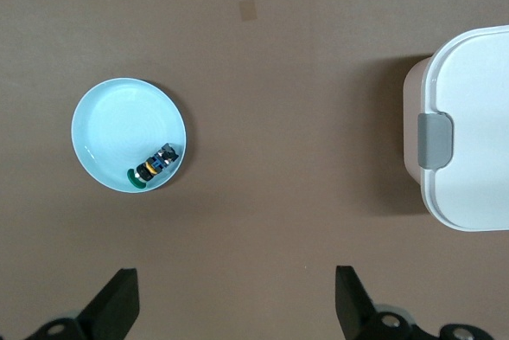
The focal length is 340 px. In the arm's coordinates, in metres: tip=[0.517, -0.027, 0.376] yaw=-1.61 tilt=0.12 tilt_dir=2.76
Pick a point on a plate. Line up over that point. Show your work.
Plate: pixel (118, 121)
Going straight down, the gripper lands at: (263, 136)
Gap right in the image ≈ -0.235 m
Gap up in the image ≈ 0.027 m
Image right, in the arm's axes = (cos(yaw), sin(yaw)) = (cos(-1.61), sin(-1.61)) = (-0.039, -0.999)
Image up, in the arm's axes = (-sin(yaw), cos(yaw)) = (0.999, -0.039)
Move = gap right · image right + gap up · image up = -0.235 · (-0.039, -0.999) + 0.027 · (0.999, -0.039) = (0.036, 0.234) m
Target = tip + move = (0.517, -0.027) + (0.036, 0.234) = (0.553, 0.207) m
Length of the move = √(0.036² + 0.234²) = 0.237 m
Lined up already (within 0.02 m)? 0.237 ≥ 0.02, so no
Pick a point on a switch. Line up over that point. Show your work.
Switch: pixel (155, 167)
Going straight down, the gripper lands at: (263, 136)
Gap right in the image ≈ -0.167 m
Gap up in the image ≈ -0.040 m
Image right, in the arm's axes = (cos(yaw), sin(yaw)) = (cos(-1.61), sin(-1.61)) = (-0.039, -0.999)
Image up, in the arm's axes = (-sin(yaw), cos(yaw)) = (0.999, -0.039)
Move = gap right · image right + gap up · image up = -0.167 · (-0.039, -0.999) + (-0.040) · (0.999, -0.039) = (-0.033, 0.168) m
Target = tip + move = (0.517, -0.027) + (-0.033, 0.168) = (0.484, 0.141) m
Length of the move = √((-0.033)² + 0.168²) = 0.171 m
Lined up already (within 0.02 m)? 0.171 ≥ 0.02, so no
